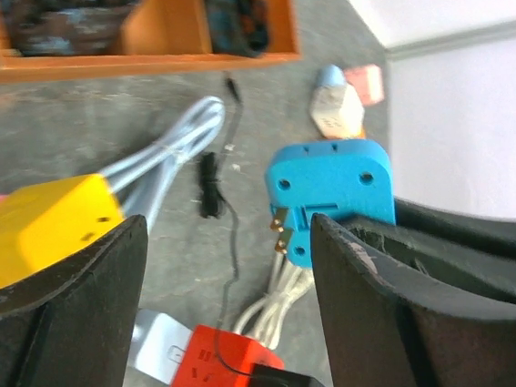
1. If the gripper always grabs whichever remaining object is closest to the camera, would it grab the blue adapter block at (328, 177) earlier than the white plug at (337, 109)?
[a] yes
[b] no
a
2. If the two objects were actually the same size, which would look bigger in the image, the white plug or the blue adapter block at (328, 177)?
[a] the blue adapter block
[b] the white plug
a
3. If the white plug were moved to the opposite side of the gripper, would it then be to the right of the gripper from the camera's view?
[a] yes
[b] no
b
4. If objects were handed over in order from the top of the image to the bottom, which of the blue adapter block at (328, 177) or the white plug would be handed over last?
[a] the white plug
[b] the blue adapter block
b
